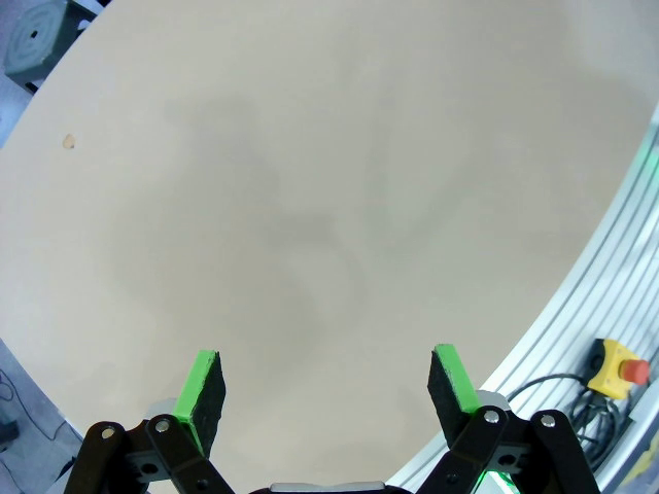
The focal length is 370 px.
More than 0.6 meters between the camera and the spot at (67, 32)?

Yes

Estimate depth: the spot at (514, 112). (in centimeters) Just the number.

32.8

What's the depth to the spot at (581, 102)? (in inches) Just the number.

13.0

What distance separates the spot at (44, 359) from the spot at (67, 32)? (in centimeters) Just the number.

104.2

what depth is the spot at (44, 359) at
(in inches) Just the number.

13.0

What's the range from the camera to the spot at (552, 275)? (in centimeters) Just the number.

33.5

